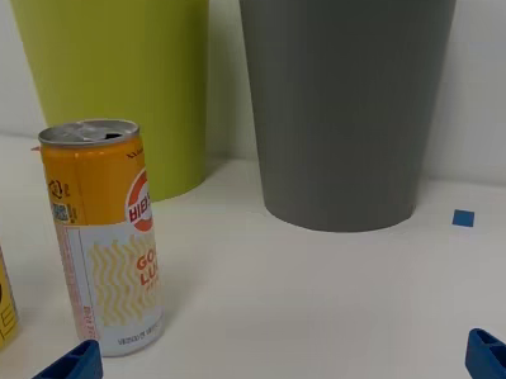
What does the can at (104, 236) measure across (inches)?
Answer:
2 in or so.
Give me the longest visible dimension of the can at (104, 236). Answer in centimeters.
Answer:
Best guess, 14 cm.
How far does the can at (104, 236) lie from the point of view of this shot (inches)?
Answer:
Estimated at 10 in.
